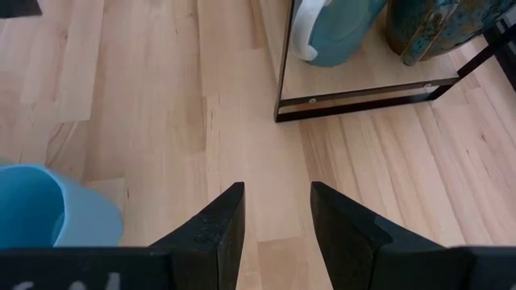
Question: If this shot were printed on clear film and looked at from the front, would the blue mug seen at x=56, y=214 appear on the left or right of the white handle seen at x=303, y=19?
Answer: left

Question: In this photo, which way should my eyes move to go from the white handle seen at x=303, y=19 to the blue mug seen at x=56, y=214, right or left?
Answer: left

